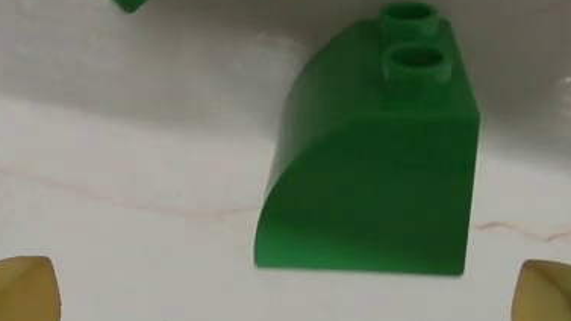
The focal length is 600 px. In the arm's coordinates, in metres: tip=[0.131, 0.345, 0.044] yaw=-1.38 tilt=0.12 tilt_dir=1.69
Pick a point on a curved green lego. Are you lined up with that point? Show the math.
Curved green lego: at (380, 167)
Going straight down, the gripper lands at: (305, 173)
Error right in the picture ≈ 0.012 m
Error up in the picture ≈ 0.026 m
Picture right, in the arm's axes = (cos(yaw), sin(yaw)) = (cos(-1.38), sin(-1.38)) = (0.190, -0.982)
Picture up, in the arm's axes = (-sin(yaw), cos(yaw)) = (0.982, 0.190)
Move = error right * picture right + error up * picture up = 0.012 * (0.190, -0.982) + 0.026 * (0.982, 0.190) = (0.028, -0.007) m
Goal = tip + move = (0.131, 0.345) + (0.028, -0.007) = (0.159, 0.338) m
Length of the move = sqrt(0.028^2 + (-0.007)^2) = 0.029 m
Lined up (within 0.02 m)? 0.029 >= 0.02, so no
